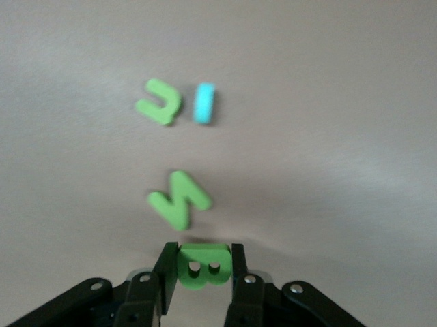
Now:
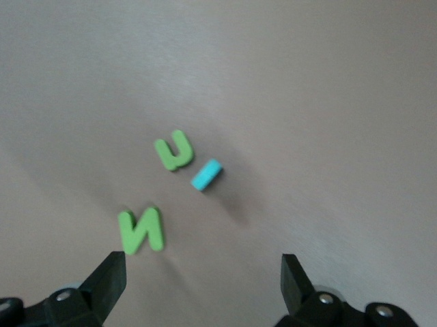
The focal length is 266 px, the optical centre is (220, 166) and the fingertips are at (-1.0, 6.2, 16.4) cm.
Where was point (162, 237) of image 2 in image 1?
[203, 192]
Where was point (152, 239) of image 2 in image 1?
[195, 200]
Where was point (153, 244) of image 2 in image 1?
[200, 204]
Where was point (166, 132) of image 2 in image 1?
[141, 90]
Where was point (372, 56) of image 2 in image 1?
out of view
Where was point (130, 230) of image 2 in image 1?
[170, 206]
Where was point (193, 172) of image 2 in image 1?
[190, 111]
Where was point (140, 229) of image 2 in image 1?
[177, 198]
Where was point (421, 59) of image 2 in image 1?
out of view
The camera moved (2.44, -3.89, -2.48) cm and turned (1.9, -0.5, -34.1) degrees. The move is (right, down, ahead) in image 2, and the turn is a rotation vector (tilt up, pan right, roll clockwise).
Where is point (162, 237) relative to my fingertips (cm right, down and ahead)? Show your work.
In image 1: (203, 192)
Lens distortion: small
Corrected for the turn = (203, 192) rotated by (-1.9, 0.5, 34.1) degrees = (191, 187)
Parallax in y = 187 - 237 = -50 px
Pixels from centre = 187 - 166 = 21 px
Depth = (focal length × move down - pixels from centre × move ahead) / parallax = (266 × (-3.89) - 21 × (-2.48)) / (-50) = (-1034.74 - (-52.08)) / (-50) = -982.66 / (-50) = 19.7 cm
Right of the camera = (x - centre x) × depth / focal length = (162 - 220) × 19.7 / 266 = -4.3 cm
Down from the camera = (y - centre y) × depth / focal length = (237 - 166) × 19.7 / 266 = 5.3 cm
From the fingertips = (right, down, depth) - fingertips = (-4.3, 5.3, 19.7) - (-1.0, 6.2, 16.4) = (-3.3, -0.9, 3.3) cm
Between the fingers? no
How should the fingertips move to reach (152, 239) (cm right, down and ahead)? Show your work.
In image 1: (195, 200)
Lens distortion: small
Corrected for the turn = (195, 200) rotated by (-1.9, 0.5, 34.1) degrees = (180, 189)
Parallax in y = 189 - 239 = -50 px
Pixels from centre = 189 - 166 = 23 px
Depth = (focal length × move down - pixels from centre × move ahead) / parallax = (266 × (-3.89) - 23 × (-2.48)) / (-50) = (-1034.74 - (-57.04)) / (-50) = -977.7 / (-50) = 19.6 cm
Right of the camera = (x - centre x) × depth / focal length = (152 - 220) × 19.6 / 266 = -5.0 cm
Down from the camera = (y - centre y) × depth / focal length = (239 - 166) × 19.6 / 266 = 5.4 cm
From the fingertips = (right, down, depth) - fingertips = (-5.0, 5.4, 19.6) - (-1.0, 6.2, 16.4) = (-4.0, -0.8, 3.2) cm
Between the fingers? no
